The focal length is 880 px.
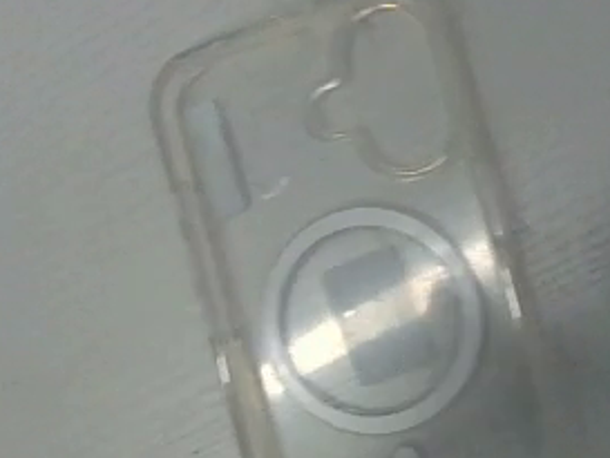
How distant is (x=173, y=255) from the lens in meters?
0.21

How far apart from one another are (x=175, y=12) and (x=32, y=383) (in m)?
0.10

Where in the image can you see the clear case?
(378, 322)

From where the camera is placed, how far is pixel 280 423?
205 millimetres

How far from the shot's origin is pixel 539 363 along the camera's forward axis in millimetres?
182

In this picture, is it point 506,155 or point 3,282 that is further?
point 3,282

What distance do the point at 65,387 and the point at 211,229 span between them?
0.06m

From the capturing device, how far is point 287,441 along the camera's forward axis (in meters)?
0.20

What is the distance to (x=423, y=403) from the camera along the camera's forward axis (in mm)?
192

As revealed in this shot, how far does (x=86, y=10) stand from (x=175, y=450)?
0.11 metres

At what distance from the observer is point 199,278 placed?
0.21 meters

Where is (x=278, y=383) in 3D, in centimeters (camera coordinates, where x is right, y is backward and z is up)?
(-0.6, -20.3, -3.6)

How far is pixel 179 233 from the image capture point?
0.21 m

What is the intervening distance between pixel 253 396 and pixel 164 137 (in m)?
0.06

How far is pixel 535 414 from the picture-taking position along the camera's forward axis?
184 millimetres

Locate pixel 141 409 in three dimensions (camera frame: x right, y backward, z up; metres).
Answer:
(-0.040, -0.217, -0.045)
